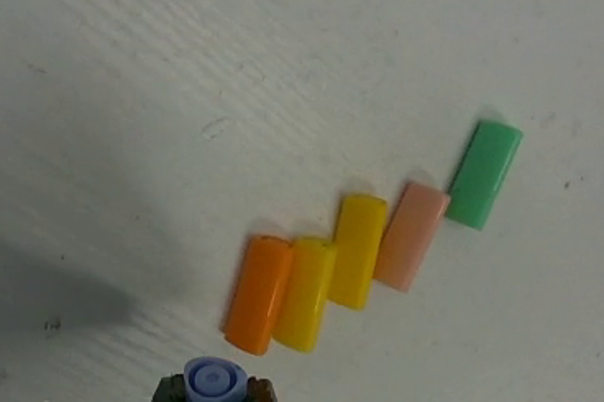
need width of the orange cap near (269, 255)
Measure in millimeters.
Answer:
12 mm
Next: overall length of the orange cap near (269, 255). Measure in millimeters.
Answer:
32 mm
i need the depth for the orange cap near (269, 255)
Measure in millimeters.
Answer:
166 mm
